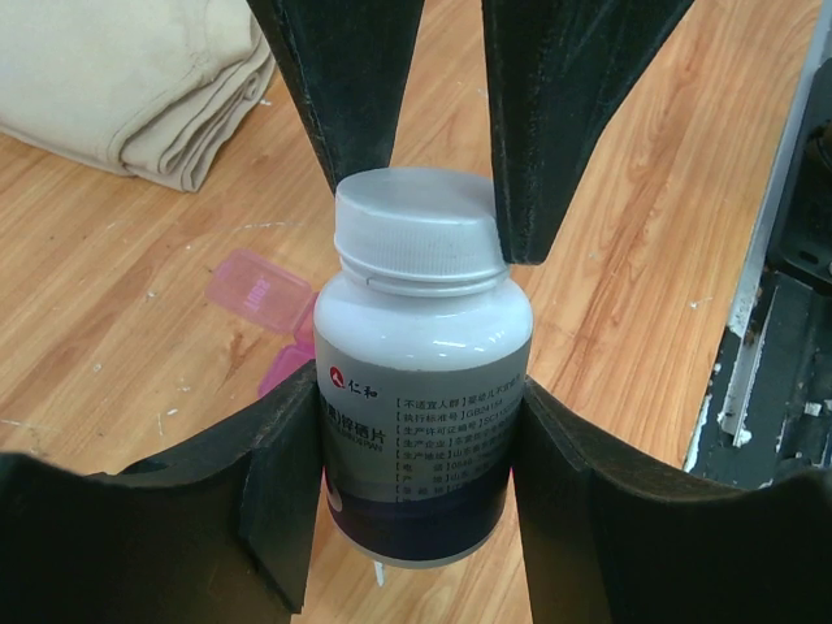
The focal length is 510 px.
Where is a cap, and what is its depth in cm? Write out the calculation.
Location: (411, 224)
Endpoints: (336, 225), (495, 225)
Apparent size = 495 - 336 = 159 px
Physical size ≈ 3.0 cm
Depth = focal length × physical size / apparent size = 510 × 3.0 / 159 = 9.6 cm
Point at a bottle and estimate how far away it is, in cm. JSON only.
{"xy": [423, 319], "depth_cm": 9.6}
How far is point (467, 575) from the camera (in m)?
0.203
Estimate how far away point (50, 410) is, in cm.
21.2
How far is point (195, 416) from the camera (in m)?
0.217
